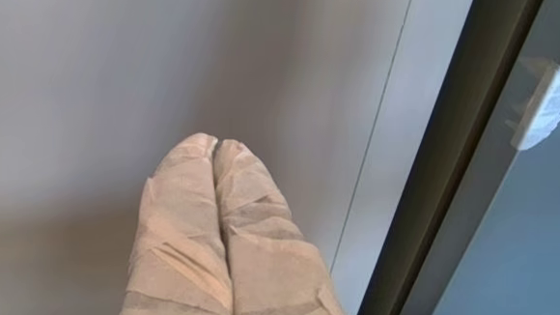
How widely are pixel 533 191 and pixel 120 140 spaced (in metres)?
0.43

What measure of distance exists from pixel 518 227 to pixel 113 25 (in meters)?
0.51

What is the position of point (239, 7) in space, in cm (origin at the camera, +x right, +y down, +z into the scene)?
(-3.6, -12.0, 51.8)

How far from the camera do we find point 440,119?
0.75m

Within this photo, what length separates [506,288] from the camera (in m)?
0.86

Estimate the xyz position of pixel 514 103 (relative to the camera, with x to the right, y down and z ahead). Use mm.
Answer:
(212, -49, 658)

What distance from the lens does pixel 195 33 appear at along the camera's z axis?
0.51m

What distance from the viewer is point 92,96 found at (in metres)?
0.51

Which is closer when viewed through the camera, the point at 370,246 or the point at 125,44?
the point at 125,44

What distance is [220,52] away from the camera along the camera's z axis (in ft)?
1.76

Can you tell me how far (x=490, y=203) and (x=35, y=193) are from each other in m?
0.46

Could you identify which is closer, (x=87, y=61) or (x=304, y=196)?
(x=87, y=61)

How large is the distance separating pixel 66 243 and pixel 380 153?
34.5 centimetres

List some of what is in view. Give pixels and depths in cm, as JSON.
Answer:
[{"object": "grey cabinet door", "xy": [78, 32], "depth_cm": 46.6}]

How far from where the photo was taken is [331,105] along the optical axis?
636 millimetres

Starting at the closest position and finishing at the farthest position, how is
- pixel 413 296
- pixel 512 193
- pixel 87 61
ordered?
pixel 87 61 < pixel 512 193 < pixel 413 296

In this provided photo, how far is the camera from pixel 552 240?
815 millimetres

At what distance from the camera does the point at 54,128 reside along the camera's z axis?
1.677 feet
